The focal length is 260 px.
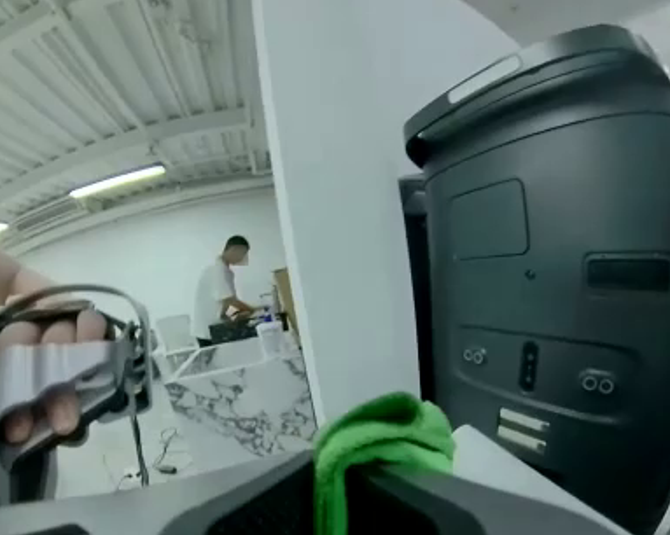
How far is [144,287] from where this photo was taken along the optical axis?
3.318 metres

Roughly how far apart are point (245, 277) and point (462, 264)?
348.6 centimetres

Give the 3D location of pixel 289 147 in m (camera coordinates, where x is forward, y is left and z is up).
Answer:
(0.510, 0.087, 0.235)

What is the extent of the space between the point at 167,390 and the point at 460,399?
2.742 ft

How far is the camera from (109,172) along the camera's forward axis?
2.459 m

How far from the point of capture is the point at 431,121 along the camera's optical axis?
1.464 ft

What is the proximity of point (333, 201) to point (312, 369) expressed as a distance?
13.86 inches

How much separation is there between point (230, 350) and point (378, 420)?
115.3cm

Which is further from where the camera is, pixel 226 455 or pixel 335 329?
pixel 226 455

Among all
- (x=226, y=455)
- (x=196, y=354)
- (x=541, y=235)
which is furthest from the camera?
(x=196, y=354)

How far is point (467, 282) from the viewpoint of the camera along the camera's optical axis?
0.482 metres

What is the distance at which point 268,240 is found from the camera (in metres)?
3.744

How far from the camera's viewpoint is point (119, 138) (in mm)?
2251

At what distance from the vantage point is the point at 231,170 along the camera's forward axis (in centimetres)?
368.5

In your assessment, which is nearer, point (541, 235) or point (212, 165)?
point (541, 235)

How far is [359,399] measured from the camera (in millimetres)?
520

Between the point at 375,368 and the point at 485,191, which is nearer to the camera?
the point at 485,191

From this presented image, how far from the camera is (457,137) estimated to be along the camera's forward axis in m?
0.470

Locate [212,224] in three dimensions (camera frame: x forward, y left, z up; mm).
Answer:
(3594, 1705, 646)

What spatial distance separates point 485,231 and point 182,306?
3.883 m

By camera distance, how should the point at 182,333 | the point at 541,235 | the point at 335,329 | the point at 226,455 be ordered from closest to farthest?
1. the point at 541,235
2. the point at 335,329
3. the point at 226,455
4. the point at 182,333

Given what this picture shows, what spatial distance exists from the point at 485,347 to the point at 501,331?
4.9 centimetres

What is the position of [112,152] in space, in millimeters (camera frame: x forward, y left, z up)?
(2238, 2238, 1294)
